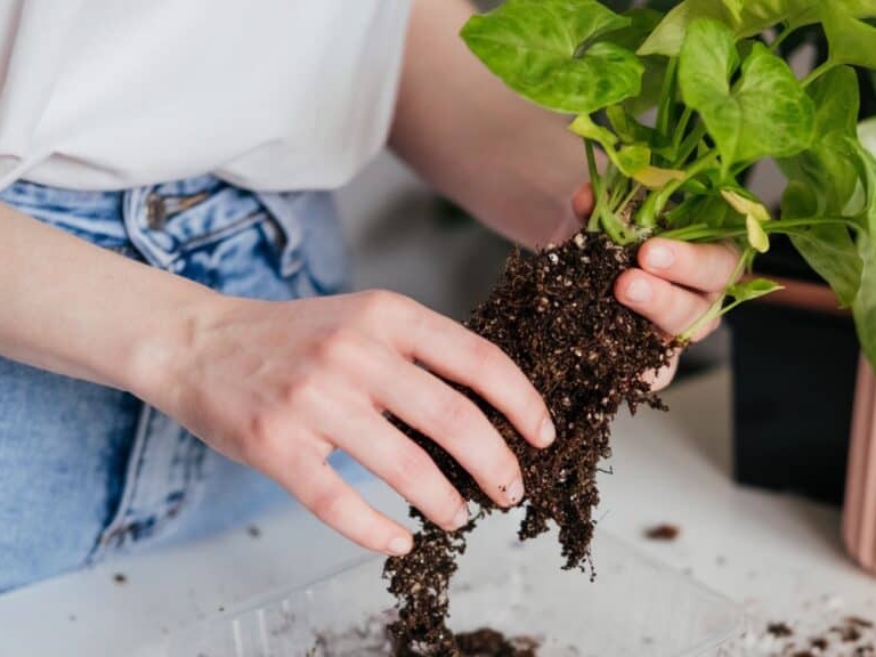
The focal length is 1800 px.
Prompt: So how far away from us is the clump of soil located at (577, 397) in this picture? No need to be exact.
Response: I'd estimate 74 centimeters.

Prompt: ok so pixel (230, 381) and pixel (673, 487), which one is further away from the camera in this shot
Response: Pixel (673, 487).

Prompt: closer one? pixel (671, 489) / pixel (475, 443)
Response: Pixel (475, 443), by the look of it.

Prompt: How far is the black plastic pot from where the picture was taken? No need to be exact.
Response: It's 98 centimeters away.

